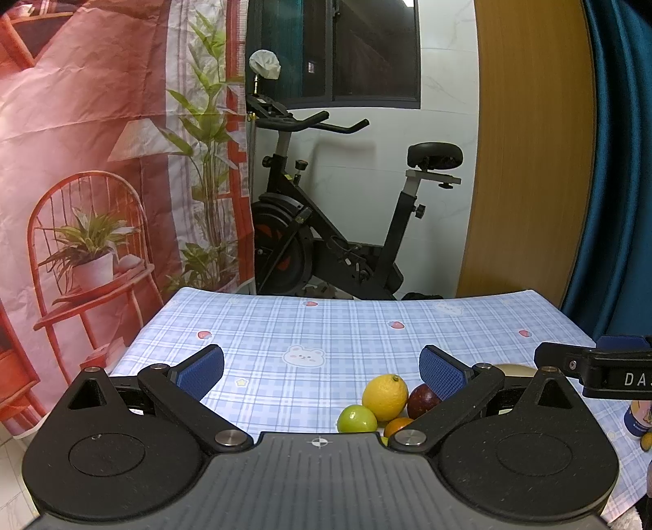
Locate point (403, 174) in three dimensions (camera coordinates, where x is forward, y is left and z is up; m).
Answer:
(1.278, -0.364, 0.437)

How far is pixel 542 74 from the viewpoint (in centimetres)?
44.4

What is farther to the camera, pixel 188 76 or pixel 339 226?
pixel 339 226

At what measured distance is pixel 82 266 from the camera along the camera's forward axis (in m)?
0.651

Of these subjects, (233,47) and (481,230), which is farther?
(233,47)

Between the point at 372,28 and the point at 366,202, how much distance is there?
92.1 cm

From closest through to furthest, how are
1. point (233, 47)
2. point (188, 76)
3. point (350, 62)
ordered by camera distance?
1. point (188, 76)
2. point (233, 47)
3. point (350, 62)

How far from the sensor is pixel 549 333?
47.9 centimetres

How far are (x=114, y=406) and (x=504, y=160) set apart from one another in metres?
0.765

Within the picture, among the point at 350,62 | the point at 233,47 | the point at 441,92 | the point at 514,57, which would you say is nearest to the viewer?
the point at 514,57

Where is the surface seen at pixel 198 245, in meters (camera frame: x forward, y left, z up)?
(1.042, 0.448, 0.099)

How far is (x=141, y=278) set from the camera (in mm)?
848

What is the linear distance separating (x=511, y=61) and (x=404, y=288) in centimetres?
114.5

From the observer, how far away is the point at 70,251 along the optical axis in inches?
23.88

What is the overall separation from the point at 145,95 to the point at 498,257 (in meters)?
1.084

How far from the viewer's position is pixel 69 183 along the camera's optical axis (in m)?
0.558

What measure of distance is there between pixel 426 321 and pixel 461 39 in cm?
121.2

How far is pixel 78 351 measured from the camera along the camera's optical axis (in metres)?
0.656

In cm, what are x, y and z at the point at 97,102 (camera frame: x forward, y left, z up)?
(55.0, 60.1, 45.5)

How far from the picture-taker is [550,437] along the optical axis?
0.048 meters

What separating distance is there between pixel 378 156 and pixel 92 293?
48.85 inches

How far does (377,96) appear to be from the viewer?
127.4 cm

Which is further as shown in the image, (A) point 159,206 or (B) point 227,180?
(B) point 227,180
